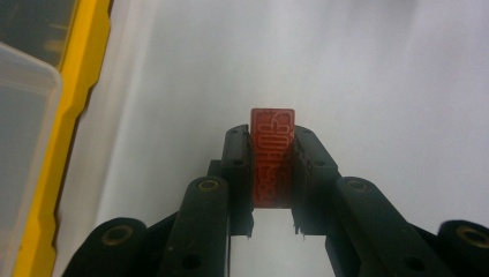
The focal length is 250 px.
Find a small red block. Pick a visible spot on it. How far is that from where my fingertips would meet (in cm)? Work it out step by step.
Where the fingertips would meet: at (265, 155), depth ≈ 11.4 cm
Small red block: at (272, 156), depth ≈ 9.2 cm
Forward = object depth - fingertip depth = 9.2 - 11.4 = -2.2 cm
Right of the fingertips ≈ 0.1 cm
Down from the fingertips ≈ -0.1 cm
Total distance = √(forward² + right² + down²) = √((-2.2)² + 0.1² + (-0.1)²) = 2.2 cm
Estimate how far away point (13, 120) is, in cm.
15.6
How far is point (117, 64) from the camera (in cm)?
20.9
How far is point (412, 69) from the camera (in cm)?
19.2
